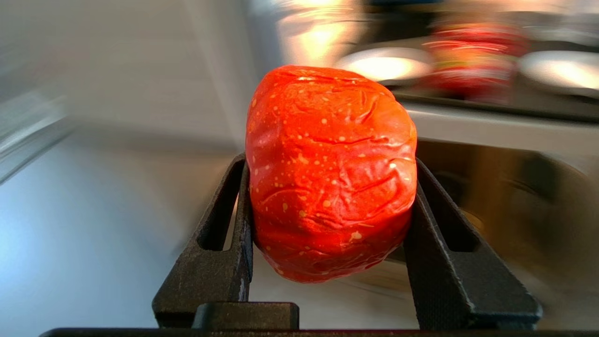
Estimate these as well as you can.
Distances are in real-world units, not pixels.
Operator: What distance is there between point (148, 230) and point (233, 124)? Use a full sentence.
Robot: Between point (148, 230) and point (233, 124), the distance is 64.1 cm.
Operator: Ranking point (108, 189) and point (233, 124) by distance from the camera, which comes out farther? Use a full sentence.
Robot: Of point (108, 189) and point (233, 124), the one with the larger depth is point (108, 189).
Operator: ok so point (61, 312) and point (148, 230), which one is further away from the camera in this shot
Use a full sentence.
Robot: Of point (61, 312) and point (148, 230), the one sitting further away is point (148, 230).
